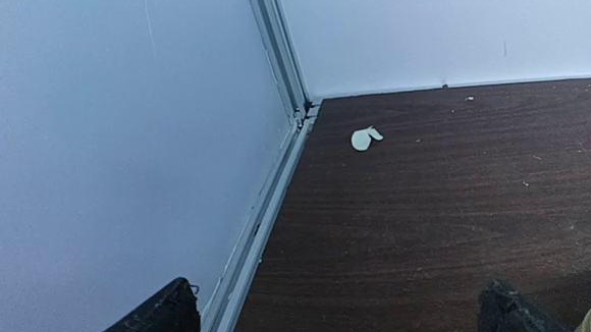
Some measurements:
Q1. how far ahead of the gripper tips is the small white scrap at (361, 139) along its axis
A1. 11.0 inches.

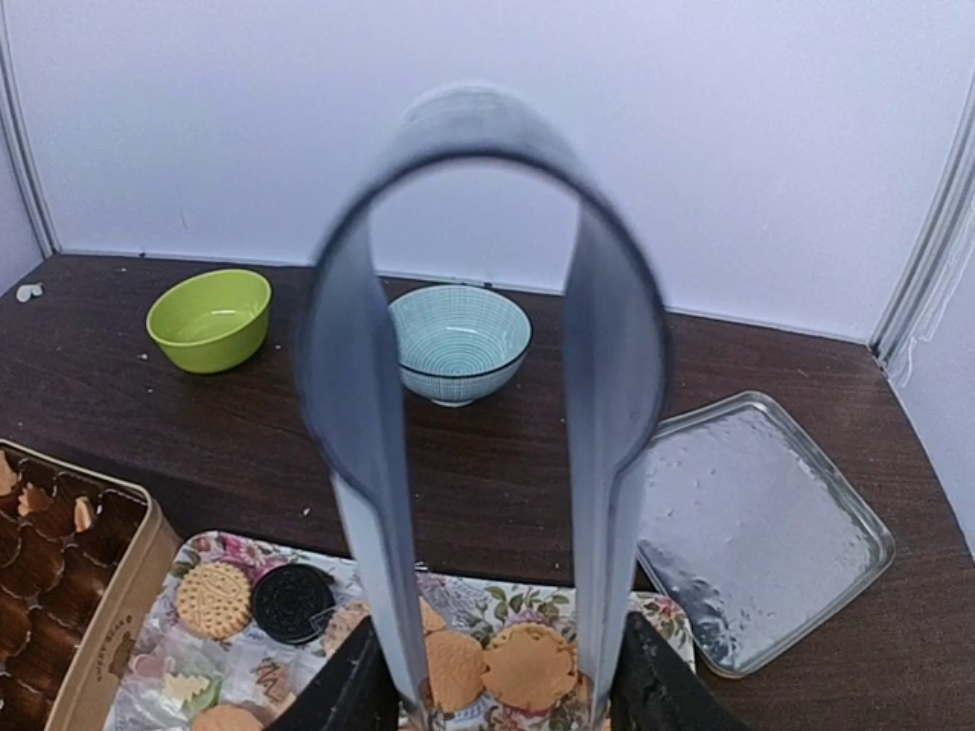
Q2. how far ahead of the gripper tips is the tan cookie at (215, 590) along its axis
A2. 4.2 inches.

